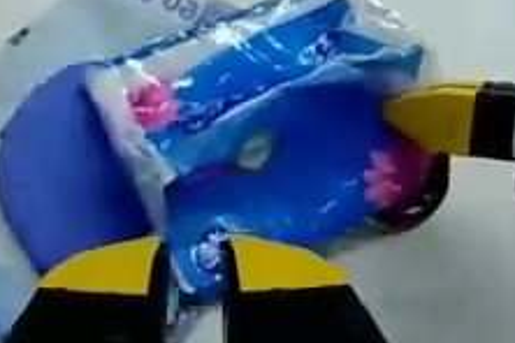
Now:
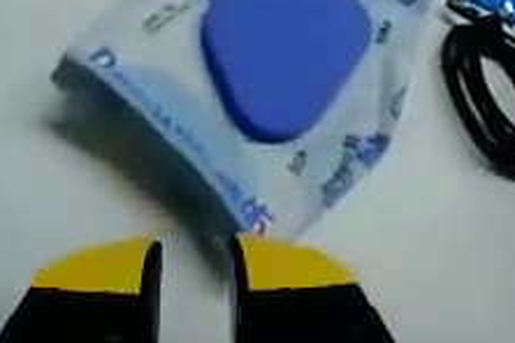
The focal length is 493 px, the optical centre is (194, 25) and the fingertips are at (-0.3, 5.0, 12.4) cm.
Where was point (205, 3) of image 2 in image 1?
out of view
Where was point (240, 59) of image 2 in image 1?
[41, 208]
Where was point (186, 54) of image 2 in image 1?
out of view
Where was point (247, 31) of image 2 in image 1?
[47, 169]
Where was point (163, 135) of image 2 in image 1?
out of view
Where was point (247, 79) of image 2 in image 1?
[51, 231]
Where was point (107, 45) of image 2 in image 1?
out of view
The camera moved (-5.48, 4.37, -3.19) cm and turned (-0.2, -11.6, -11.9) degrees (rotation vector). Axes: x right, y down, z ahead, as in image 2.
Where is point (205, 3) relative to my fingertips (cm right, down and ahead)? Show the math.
In image 1: out of view, so can't triangulate
Depth by eye ≈ 22.4 cm
Right of the camera = (x - centre x) * depth / focal length = (205 - 194) * 22.4 / 493 = 0.5 cm
Down from the camera = (y - centre y) * depth / focal length = (3 - 25) * 22.4 / 493 = -1.0 cm
Offset = (right, down, depth) - fingertips = (0.5, -1.0, 22.4) - (-0.3, 5.0, 12.4) = (0.8, -6.0, 10.0) cm
Would closing now pinch that exact spot? no
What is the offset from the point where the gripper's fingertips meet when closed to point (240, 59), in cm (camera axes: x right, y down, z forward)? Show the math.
In image 1: (41, 208)
Lens distortion: too large to triangulate
Depth by eye ≈ 21.0 cm
Right of the camera = (x - centre x) * depth / focal length = (240 - 194) * 21.0 / 493 = 2.0 cm
Down from the camera = (y - centre y) * depth / focal length = (59 - 25) * 21.0 / 493 = 1.4 cm
Offset = (right, down, depth) - fingertips = (2.0, 1.4, 21.0) - (-0.3, 5.0, 12.4) = (2.3, -3.6, 8.6) cm
Would closing now pinch that exact spot? no
